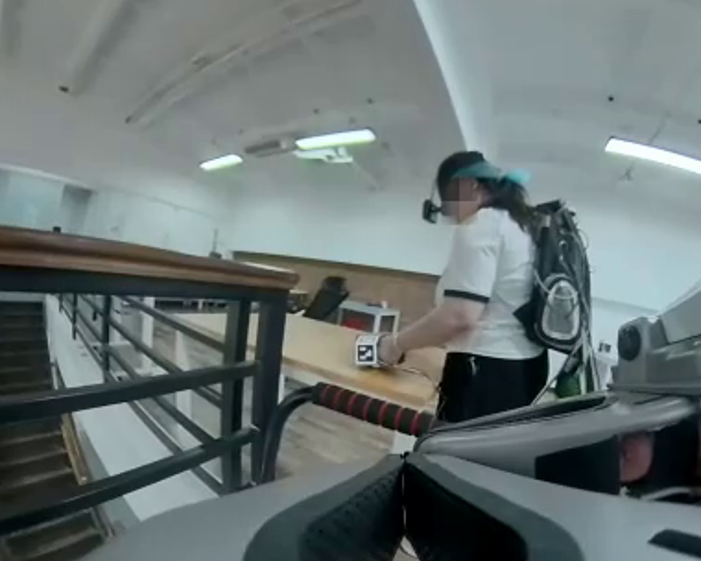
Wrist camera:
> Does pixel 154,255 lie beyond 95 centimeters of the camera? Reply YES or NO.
NO
